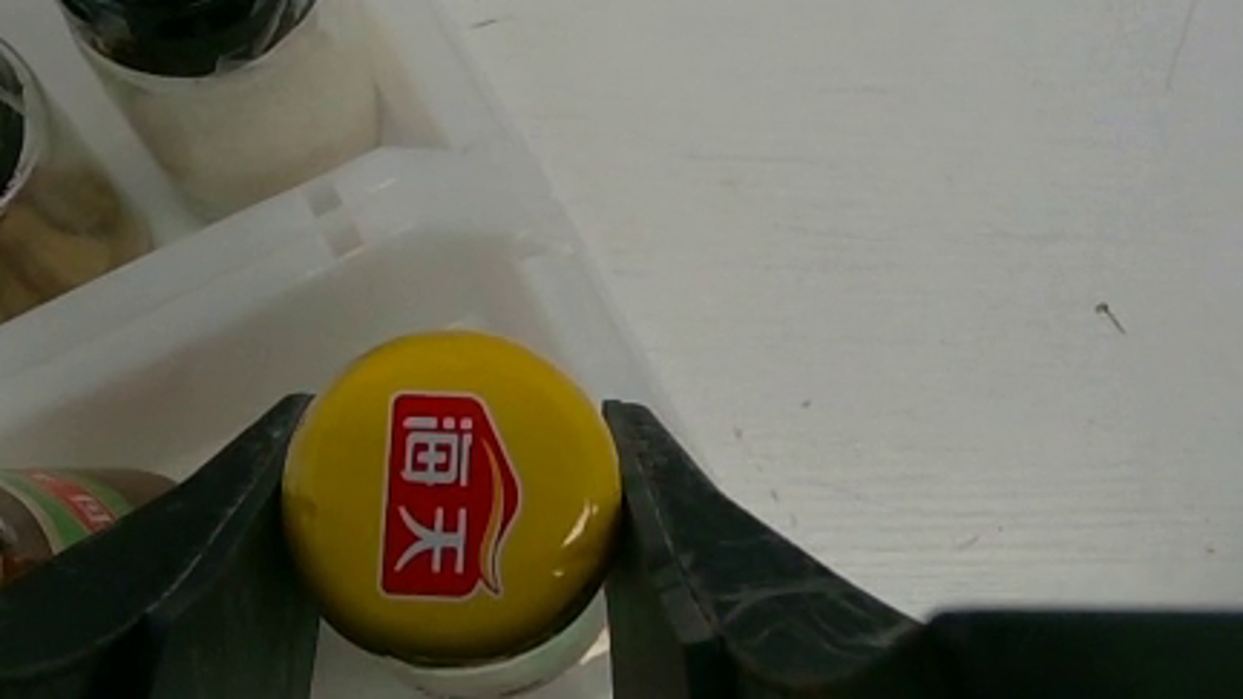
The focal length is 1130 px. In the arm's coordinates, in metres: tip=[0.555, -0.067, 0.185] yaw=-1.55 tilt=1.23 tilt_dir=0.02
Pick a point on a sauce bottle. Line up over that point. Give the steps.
Sauce bottle: pixel (450, 484)
Where the gripper would land: (467, 428)
Offset right in the image ≈ 0.000 m
Offset up in the image ≈ -0.015 m
Image right, in the arm's axes = (cos(yaw), sin(yaw)) = (cos(-1.55), sin(-1.55)) = (0.021, -1.000)
Image up, in the arm's axes = (-sin(yaw), cos(yaw)) = (1.000, 0.021)
Move = offset right × image right + offset up × image up = 0.000 × (0.021, -1.000) + (-0.015) × (1.000, 0.021) = (-0.015, 0.000) m
New position = tip + move = (0.555, -0.067) + (-0.015, 0.000) = (0.540, -0.067) m
Distance to move = √((-0.015)² + 0.000²) = 0.015 m
Lined up already (within 0.02 m)? 0.015 < 0.02, so yes
